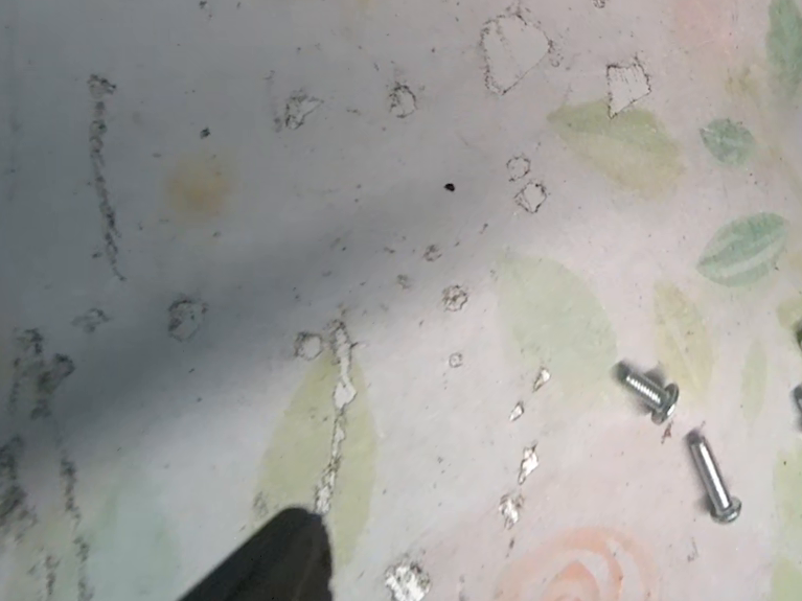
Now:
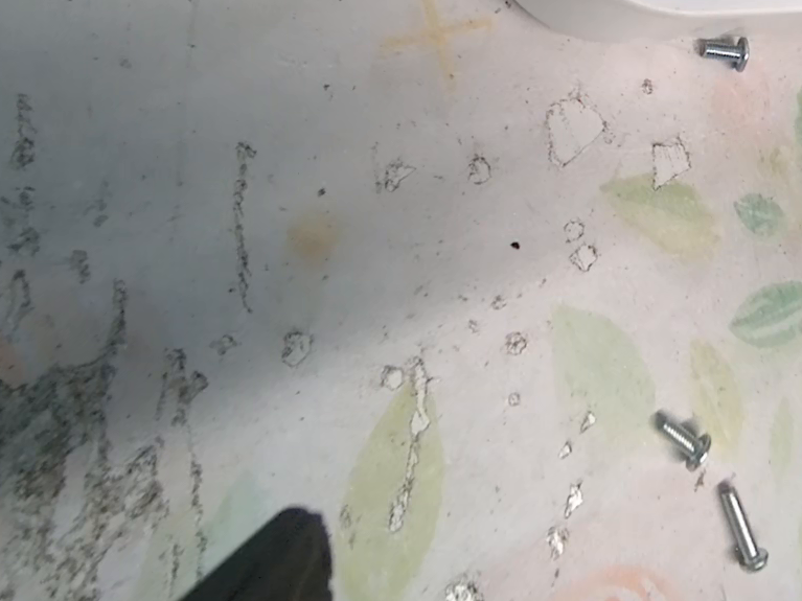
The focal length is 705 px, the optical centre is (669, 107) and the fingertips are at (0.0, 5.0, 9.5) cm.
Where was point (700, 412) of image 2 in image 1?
[666, 360]
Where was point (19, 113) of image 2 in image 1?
out of view
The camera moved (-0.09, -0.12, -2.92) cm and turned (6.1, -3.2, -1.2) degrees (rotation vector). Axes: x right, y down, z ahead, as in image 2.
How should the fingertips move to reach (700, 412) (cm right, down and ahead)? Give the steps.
Same point in image 1: (666, 360)
Lens distortion: small, but non-square pixels can throw off triangulation
Depth ≈ 23.0 cm
Right of the camera ≈ 1.0 cm
Down from the camera ≈ 9.3 cm
From the fingertips = (right, down, depth) − fingertips = (1.0, 9.3, 23.0) − (0.0, 5.0, 9.5) = (1.0, 4.3, 13.5) cm
Is that point where the fingertips would close? no
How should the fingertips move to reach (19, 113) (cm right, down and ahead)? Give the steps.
Same point in image 1: out of view, so can't triangulate
Depth ≈ 16.5 cm
Right of the camera = (x − centre x) × depth ÷ focal length = (19 − 669) × 16.5 ÷ 705 = -15.2 cm
Down from the camera = (y − centre y) × depth ÷ focal length = (113 − 107) × 16.5 ÷ 705 = 0.1 cm
From the fingertips = (right, down, depth) − fingertips = (-15.2, 0.1, 16.5) − (0.0, 5.0, 9.5) = (-15.2, -4.9, 7.0) cm
Is that point where the fingertips would close? no
